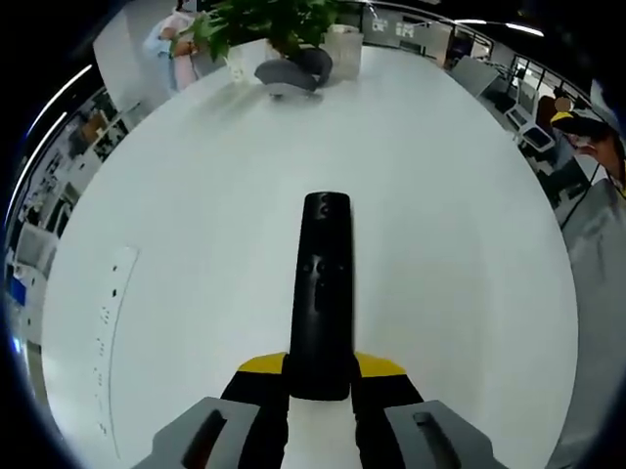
- Camera-to-point (x=364, y=225) range? I need it in mm. No need to be exact. Write numbers in words.
- One hundred sixty-six millimetres
- Camera-to-point (x=446, y=242) range? I need it in mm. No need to be exact. Write numbers in words.
- One hundred fifty-seven millimetres
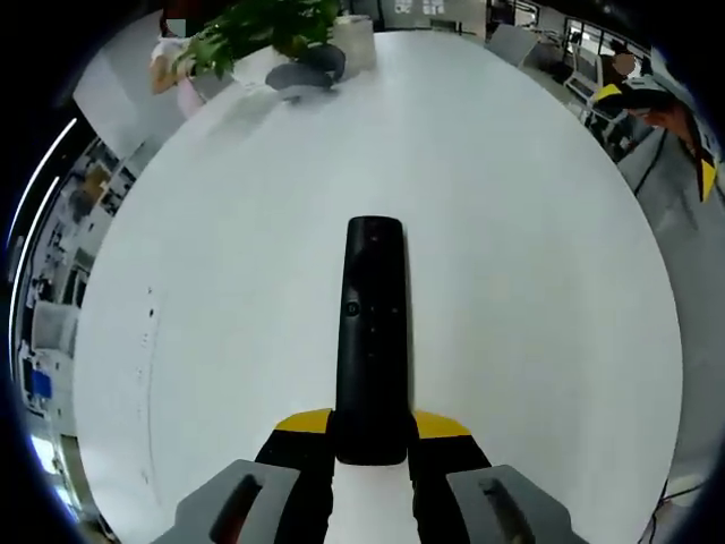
- Camera-to-point (x=531, y=282) range? I need it in mm. No need to be exact. Write numbers in words.
- One hundred forty millimetres
- Camera-to-point (x=248, y=236) range? I need it in mm. No need to be exact. Write numbers in words.
- One hundred eighty-nine millimetres
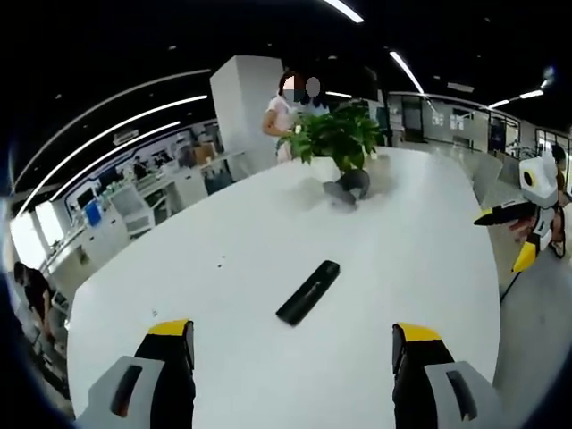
- Camera-to-point (x=440, y=144) range? I need it in mm. No need to be exact. Write numbers in words.
- Four thousand three hundred fifty-four millimetres
- Camera-to-point (x=295, y=196) range? I need it in mm. No need to be exact. Write numbers in words.
- Six hundred ninety-three millimetres
